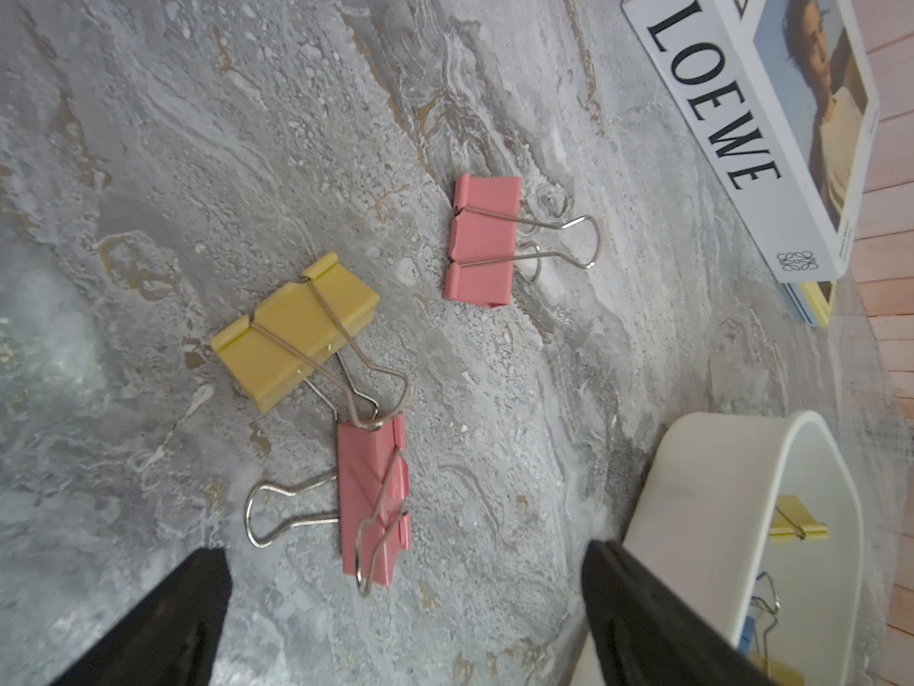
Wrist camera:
Which way should I jog the tool to line it up with the marble, left or right?
left

vertical distance from gripper axis to the white LOEWE book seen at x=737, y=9 (gripper frame), in cm? Roughly is fine. Positive means down.
-13

gripper has to go left to reach the yellow clip seen at x=260, y=362?
yes

Work out how far the pink clip seen at x=480, y=235 is from the camera's viewpoint. I need it in cm. Roughly is fine.
17

Whether the white LOEWE book is to the gripper's right.
yes

What's the planar correction from the current tool axis to the pink clip seen at x=480, y=235, in cm? Roughly is fine. Count left and down as positive.
[-3, -4]

Work out how far the white LOEWE book is from the camera's viewpoint. I need it in cm. Roughly is fine.
23

